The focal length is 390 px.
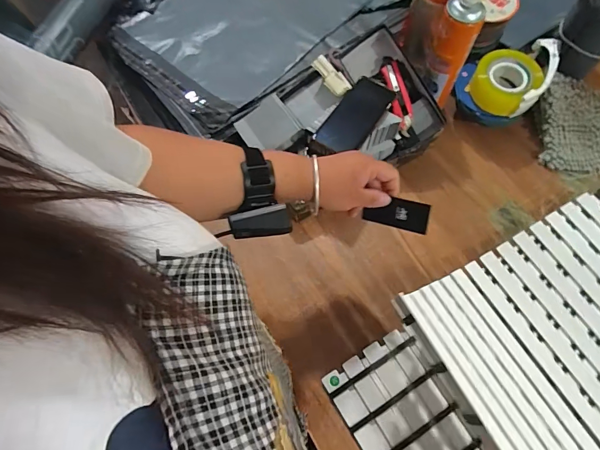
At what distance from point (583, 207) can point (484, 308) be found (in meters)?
0.288

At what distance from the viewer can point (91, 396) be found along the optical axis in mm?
177

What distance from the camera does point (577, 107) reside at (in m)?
0.756

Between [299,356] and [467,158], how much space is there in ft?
1.659

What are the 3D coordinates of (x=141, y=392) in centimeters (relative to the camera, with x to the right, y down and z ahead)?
(-7.6, 8.0, 18.8)

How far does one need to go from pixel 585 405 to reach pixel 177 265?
657 mm

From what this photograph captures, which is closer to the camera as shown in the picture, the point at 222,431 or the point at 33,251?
the point at 33,251

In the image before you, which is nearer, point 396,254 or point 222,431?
point 222,431

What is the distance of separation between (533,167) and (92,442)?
2.747ft

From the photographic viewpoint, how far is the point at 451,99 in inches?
31.71

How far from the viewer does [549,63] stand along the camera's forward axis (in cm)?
68.4

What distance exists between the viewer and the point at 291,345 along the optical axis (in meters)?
0.645

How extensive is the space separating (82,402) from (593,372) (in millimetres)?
703

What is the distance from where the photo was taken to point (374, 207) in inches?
19.54

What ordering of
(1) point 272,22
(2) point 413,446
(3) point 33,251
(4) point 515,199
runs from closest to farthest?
(3) point 33,251 → (2) point 413,446 → (4) point 515,199 → (1) point 272,22

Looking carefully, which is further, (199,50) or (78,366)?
(199,50)

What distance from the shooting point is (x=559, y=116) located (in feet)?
2.477

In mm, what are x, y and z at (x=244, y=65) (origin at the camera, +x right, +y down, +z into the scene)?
(-130, -379, 922)

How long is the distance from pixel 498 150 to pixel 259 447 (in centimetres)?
76.5

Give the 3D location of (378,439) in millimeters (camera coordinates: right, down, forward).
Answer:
(116, 314, 561)

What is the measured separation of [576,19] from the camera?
0.725 metres

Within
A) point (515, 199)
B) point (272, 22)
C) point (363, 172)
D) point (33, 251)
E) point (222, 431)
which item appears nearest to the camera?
point (33, 251)

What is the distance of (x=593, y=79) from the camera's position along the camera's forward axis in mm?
811
